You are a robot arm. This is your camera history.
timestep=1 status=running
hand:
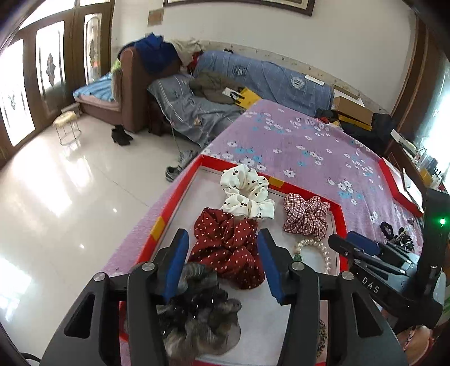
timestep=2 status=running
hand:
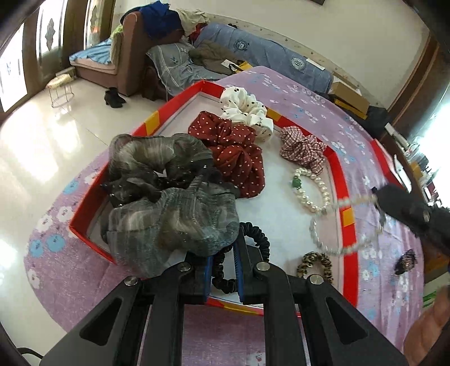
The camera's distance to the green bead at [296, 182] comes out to 7.7 inches.
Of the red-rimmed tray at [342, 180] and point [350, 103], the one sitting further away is point [350, 103].
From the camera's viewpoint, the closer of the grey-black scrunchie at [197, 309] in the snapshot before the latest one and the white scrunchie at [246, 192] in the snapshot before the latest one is the grey-black scrunchie.
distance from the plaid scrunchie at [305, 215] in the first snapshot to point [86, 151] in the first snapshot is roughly 78.6 inches
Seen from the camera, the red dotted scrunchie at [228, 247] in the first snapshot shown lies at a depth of 6.5 inches.
